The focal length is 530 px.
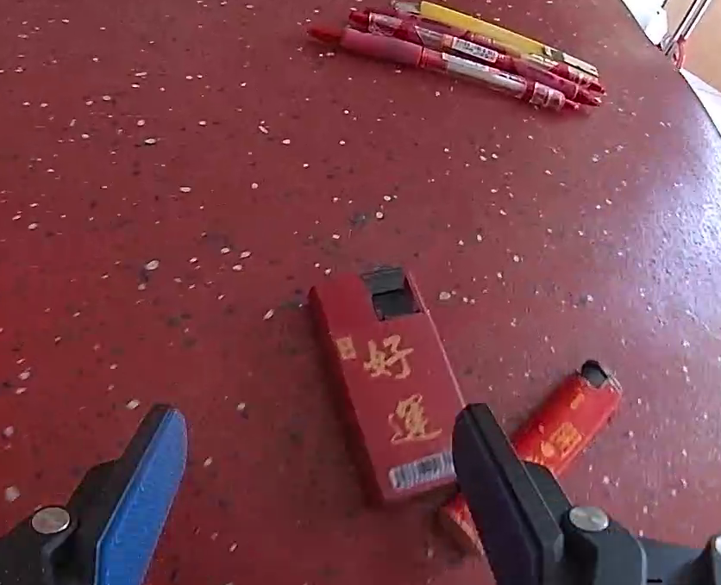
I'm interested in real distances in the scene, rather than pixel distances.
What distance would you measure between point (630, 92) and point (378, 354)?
0.832ft

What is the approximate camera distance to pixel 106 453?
0.423ft

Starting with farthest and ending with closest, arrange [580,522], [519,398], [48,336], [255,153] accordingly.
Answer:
[255,153] > [519,398] > [48,336] > [580,522]

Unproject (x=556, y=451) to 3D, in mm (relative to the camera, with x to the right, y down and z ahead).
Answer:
(60, 48, 148)

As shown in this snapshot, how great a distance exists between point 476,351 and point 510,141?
0.356 feet

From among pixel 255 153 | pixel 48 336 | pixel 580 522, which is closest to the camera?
pixel 580 522

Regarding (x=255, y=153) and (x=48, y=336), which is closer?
(x=48, y=336)

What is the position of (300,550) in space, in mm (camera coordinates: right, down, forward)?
(-15, 69, 129)

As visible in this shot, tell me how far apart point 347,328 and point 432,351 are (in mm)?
26

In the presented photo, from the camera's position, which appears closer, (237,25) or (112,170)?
(112,170)

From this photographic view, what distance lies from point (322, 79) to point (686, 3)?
1.764 m

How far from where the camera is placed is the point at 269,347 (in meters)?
0.156

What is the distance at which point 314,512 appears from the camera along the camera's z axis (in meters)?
0.135

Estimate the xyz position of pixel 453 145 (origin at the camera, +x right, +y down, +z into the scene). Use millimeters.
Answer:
(40, -62, 217)

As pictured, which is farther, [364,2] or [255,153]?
[364,2]

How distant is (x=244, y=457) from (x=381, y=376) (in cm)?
4.4

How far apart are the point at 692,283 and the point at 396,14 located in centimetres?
19.8

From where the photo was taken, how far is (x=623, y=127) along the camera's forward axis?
26.0cm

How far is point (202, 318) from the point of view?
0.155 metres

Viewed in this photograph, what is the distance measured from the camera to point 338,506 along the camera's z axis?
0.137 metres

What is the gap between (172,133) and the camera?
0.188 m

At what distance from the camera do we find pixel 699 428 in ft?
0.574

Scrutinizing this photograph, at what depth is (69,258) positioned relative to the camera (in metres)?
0.154
